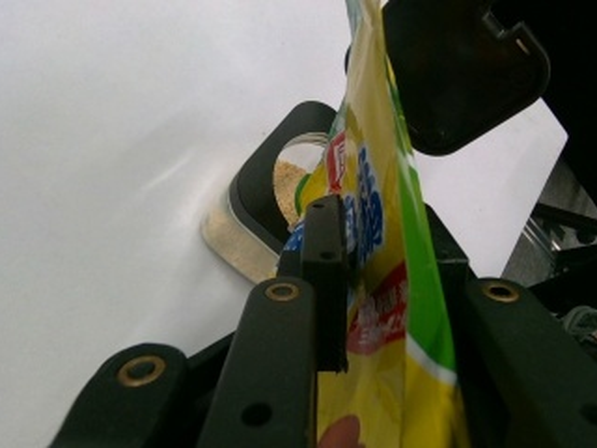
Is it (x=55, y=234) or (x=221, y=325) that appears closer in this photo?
(x=55, y=234)

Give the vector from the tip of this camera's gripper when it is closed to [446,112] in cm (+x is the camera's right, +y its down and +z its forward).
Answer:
(5.3, -5.4, 7.6)

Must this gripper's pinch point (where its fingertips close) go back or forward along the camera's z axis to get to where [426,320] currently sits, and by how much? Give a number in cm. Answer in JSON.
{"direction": "back", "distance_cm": 4.3}

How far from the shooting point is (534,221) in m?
1.423

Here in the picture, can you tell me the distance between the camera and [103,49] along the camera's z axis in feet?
0.806

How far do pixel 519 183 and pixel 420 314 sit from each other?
0.371 metres

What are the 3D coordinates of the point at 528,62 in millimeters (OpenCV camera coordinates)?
(93, -65, 156)

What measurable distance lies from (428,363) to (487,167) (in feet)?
1.138

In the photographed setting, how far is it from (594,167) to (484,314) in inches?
60.37

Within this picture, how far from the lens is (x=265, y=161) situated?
0.181 meters

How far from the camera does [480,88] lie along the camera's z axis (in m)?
0.172

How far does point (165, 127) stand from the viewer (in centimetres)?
25.1

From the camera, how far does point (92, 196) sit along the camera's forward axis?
22.6 cm

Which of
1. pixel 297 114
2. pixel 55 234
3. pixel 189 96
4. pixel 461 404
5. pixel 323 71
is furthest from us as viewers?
pixel 323 71

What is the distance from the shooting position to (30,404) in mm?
195

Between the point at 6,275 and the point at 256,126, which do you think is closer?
the point at 6,275

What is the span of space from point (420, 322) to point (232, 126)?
22.6 centimetres

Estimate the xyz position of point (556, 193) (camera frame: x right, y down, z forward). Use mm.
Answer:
(969, -116, 1451)

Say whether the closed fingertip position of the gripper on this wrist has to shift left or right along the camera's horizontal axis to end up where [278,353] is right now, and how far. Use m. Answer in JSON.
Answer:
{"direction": "left", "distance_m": 0.020}

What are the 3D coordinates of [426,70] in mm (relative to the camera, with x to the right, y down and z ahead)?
(57, -69, 178)

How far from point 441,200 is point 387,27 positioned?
0.626 feet

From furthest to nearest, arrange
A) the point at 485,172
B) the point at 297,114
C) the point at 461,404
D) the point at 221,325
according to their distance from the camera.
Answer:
the point at 485,172 → the point at 221,325 → the point at 297,114 → the point at 461,404

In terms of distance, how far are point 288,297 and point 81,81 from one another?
223 mm

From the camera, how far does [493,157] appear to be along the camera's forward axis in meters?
0.372

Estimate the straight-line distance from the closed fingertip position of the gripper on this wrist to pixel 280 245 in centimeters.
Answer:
7.1

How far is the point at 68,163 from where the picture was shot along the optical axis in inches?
8.83

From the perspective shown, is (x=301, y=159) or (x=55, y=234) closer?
(x=55, y=234)
